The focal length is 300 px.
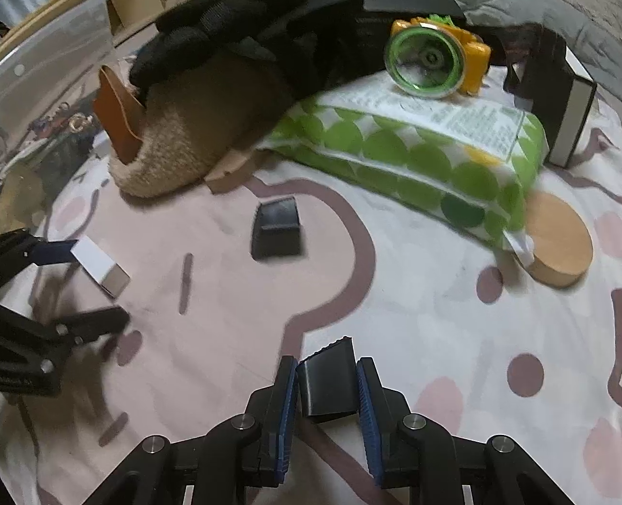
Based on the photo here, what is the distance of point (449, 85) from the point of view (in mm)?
142

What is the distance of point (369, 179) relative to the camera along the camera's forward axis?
17.7 cm

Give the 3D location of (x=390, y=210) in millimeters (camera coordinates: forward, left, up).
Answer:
(176, -48, 27)

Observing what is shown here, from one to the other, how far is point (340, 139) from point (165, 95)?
0.433 feet

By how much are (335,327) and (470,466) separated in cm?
9.6

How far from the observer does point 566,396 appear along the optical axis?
0.332 ft

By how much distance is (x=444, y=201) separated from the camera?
15.4 centimetres

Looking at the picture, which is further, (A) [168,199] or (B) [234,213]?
(A) [168,199]

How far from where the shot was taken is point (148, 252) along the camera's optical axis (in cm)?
18.8

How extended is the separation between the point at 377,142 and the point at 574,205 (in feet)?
0.537

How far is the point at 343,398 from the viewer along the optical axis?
0.328 ft

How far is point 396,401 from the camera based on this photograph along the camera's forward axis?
3.24 inches

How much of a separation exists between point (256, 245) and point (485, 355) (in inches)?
5.35

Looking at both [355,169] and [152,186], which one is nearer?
[355,169]

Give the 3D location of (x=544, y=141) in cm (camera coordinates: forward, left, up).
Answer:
(14.9, -15.9, 8.5)

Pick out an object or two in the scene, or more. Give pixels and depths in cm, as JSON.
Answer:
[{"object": "green-dotted packet", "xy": [421, 157], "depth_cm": 14.7}, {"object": "small black block", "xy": [329, 383], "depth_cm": 10.4}]

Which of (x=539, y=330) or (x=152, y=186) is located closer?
(x=539, y=330)

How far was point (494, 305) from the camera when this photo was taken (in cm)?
13.6
